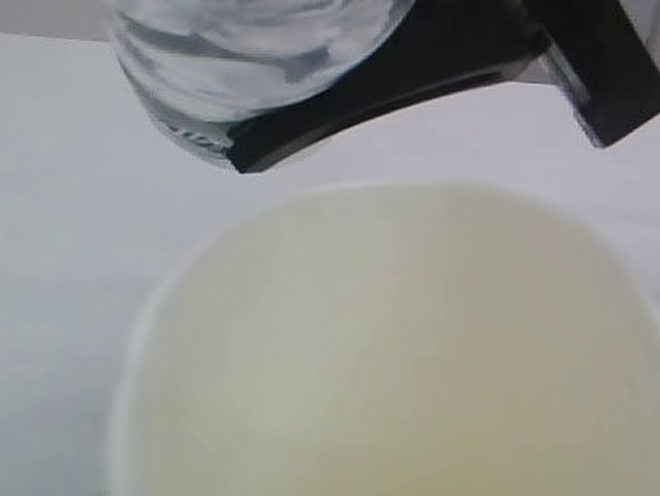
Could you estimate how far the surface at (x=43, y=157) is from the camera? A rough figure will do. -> roughly 38 cm
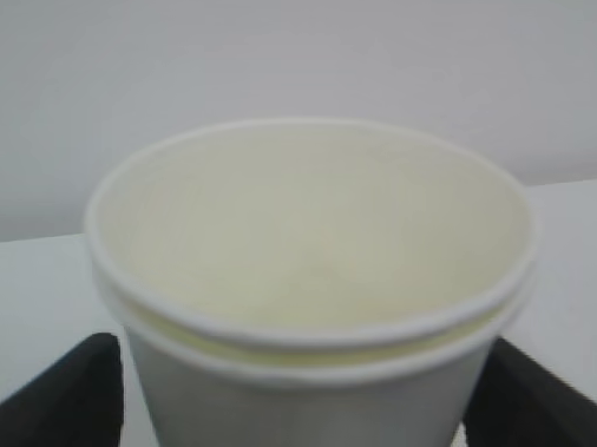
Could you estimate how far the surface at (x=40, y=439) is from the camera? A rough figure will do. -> roughly 7 cm
